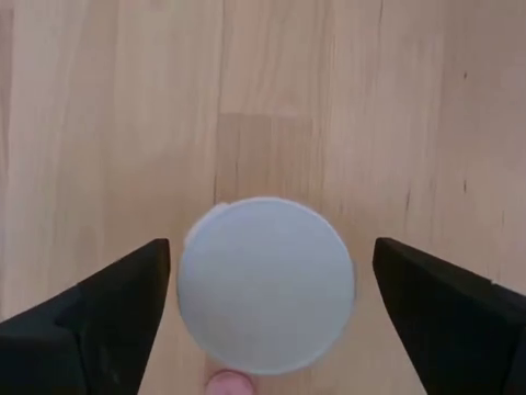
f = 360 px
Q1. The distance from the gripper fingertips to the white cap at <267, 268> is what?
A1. It's 0.9 inches.

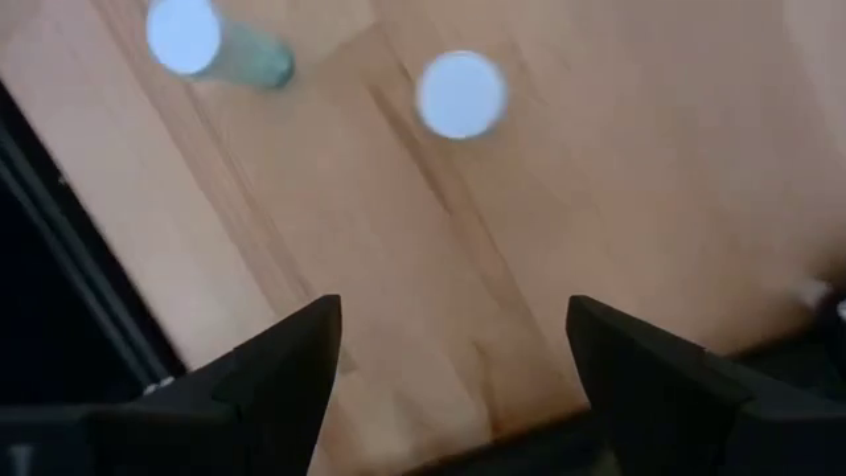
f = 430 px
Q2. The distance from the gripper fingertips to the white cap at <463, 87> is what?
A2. It's 2.6 inches.

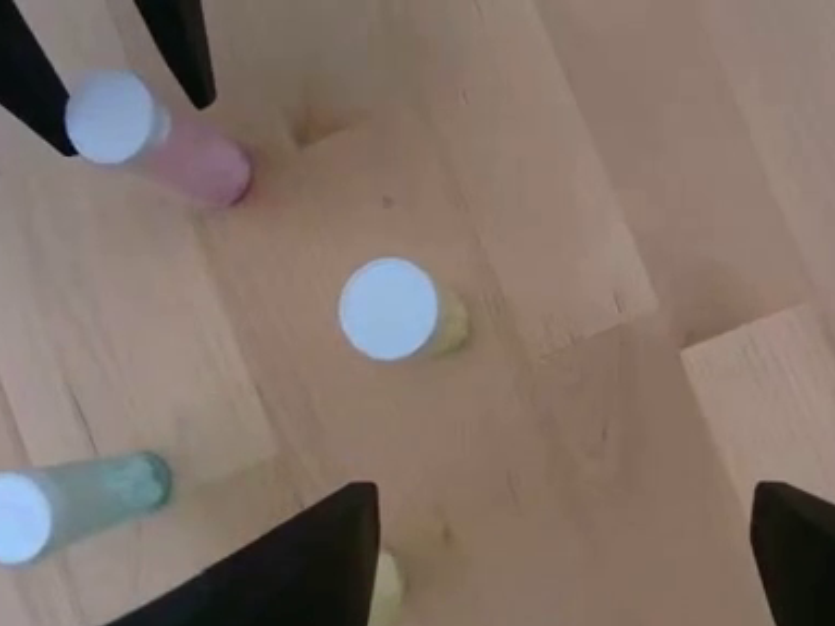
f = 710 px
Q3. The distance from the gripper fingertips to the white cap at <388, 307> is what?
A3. It's 3.6 inches.

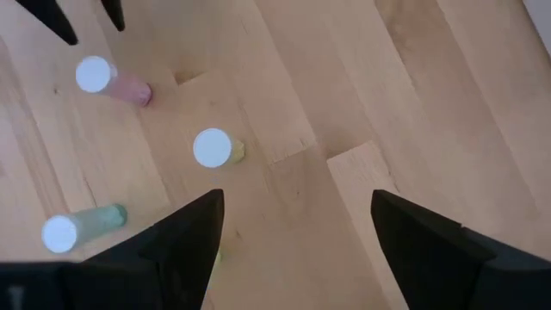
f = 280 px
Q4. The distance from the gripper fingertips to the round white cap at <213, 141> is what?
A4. It's 3.8 inches.

